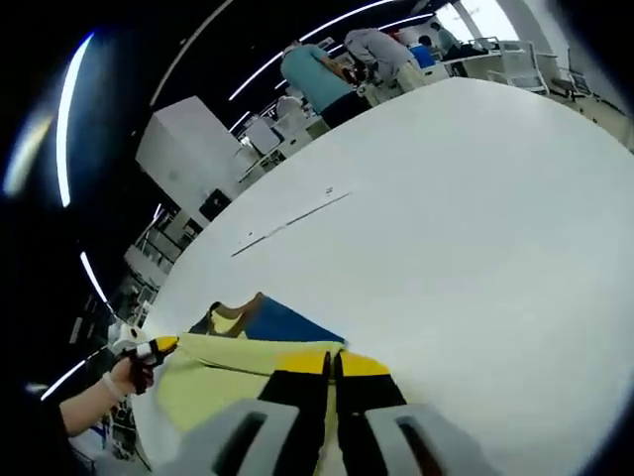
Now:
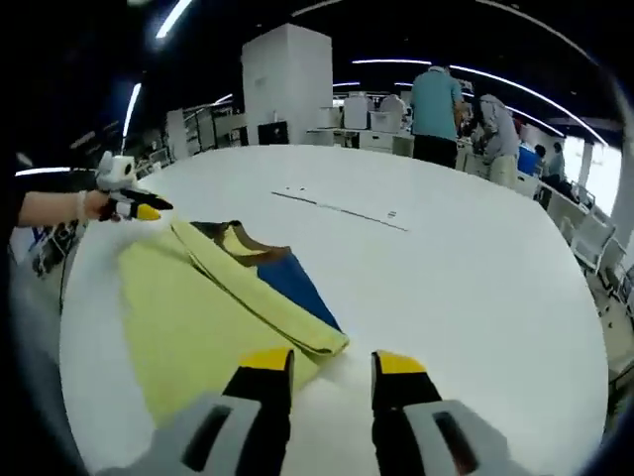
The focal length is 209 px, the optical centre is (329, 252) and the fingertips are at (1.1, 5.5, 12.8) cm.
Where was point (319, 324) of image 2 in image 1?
[311, 347]
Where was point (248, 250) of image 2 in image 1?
[233, 320]
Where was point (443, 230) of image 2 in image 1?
[382, 165]
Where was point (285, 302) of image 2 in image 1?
[278, 346]
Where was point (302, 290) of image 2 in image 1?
[287, 323]
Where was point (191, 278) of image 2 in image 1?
[207, 376]
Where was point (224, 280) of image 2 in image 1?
[227, 361]
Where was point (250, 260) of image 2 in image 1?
[237, 328]
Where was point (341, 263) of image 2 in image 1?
[307, 271]
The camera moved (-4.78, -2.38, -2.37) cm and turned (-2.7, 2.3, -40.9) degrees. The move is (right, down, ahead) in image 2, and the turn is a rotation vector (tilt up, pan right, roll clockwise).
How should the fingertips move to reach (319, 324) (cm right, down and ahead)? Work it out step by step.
In image 1: (311, 347)
Lens distortion: small
Without the rotation = (311, 347) rotated by (2.7, -2.3, 40.9) degrees = (249, 300)
Shift in x = 249 - 319 = -70 px
Pixels from centre = 249 - 329 = -80 px
Depth = (focal length * move right - pixels from centre * move ahead) / shift = (209 * (-4.78) - (-80) * (-2.37)) / (-70) = (-999.02 - 189.6) / (-70) = -1188.62 / (-70) = 17.0 cm
Right of the camera ~ -0.8 cm
Down from the camera ~ 6.1 cm
Offset = (right, down, depth) - fingertips = (-0.8, 6.1, 17.0) - (1.1, 5.5, 12.8) = (-1.9, 0.6, 4.2) cm
Would closing now pinch that exact spot? no
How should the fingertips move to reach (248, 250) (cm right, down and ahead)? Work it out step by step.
In image 1: (233, 320)
Lens distortion: too large to triangulate
Depth ~ 24.6 cm
Right of the camera ~ -10.0 cm
Down from the camera ~ -0.3 cm
Offset = (right, down, depth) - fingertips = (-10.0, -0.3, 24.6) - (1.1, 5.5, 12.8) = (-11.1, -5.8, 11.8) cm
Would closing now pinch that exact spot? no
